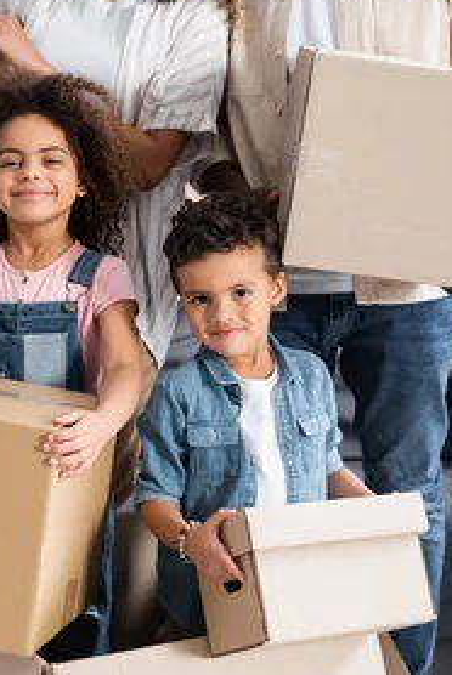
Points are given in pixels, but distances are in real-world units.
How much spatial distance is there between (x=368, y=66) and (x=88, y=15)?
398 millimetres

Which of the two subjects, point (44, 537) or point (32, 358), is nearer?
point (44, 537)

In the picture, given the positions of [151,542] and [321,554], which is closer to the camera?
[321,554]

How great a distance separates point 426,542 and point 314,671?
470 millimetres

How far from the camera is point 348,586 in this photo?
1.47 metres

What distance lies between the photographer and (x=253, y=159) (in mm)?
1814

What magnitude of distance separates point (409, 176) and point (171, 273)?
32 centimetres

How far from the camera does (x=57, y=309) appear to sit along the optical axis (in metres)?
1.65

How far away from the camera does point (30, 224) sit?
166 cm

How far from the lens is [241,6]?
1.81 m

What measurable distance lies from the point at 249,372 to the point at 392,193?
290 millimetres

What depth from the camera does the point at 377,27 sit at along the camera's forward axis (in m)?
1.79

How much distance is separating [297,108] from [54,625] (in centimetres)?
65

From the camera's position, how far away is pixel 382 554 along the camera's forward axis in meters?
1.50

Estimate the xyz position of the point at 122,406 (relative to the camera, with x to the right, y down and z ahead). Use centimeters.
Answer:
(-12, 8, 152)

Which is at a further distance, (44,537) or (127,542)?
(127,542)

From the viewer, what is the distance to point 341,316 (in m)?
1.88

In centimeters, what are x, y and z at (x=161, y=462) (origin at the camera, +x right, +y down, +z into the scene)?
(-8, 15, 164)

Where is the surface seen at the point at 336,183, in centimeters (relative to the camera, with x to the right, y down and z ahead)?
(13, -18, 157)

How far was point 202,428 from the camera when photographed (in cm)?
165

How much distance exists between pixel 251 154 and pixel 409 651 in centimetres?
77
